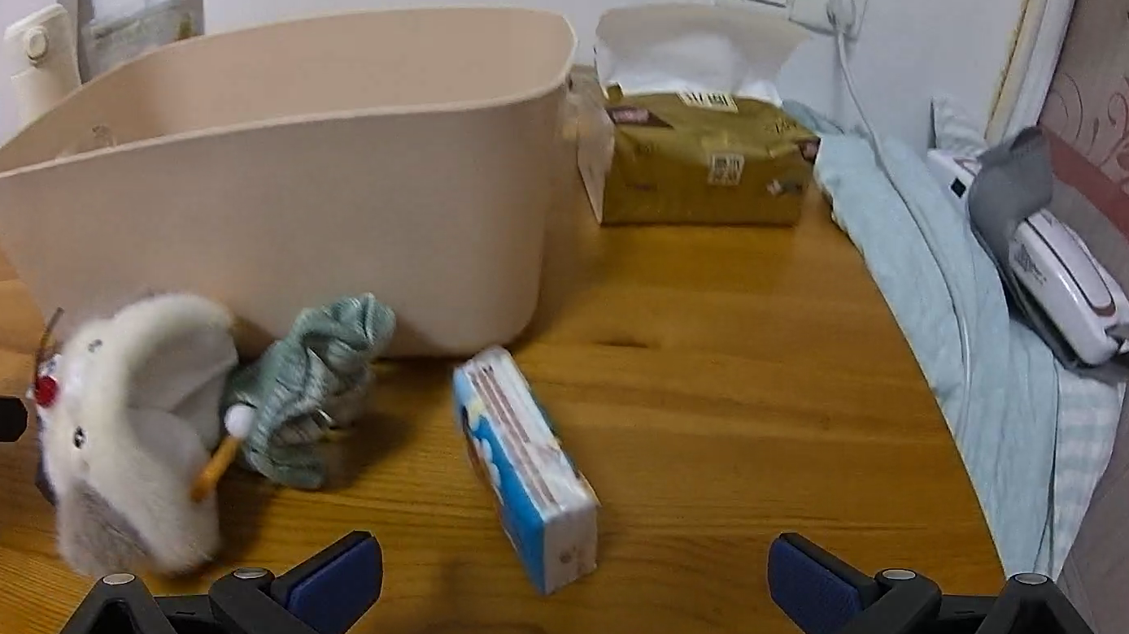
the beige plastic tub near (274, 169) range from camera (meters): 0.17
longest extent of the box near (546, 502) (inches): 3
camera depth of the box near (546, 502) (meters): 0.16
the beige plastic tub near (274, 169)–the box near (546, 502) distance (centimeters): 14
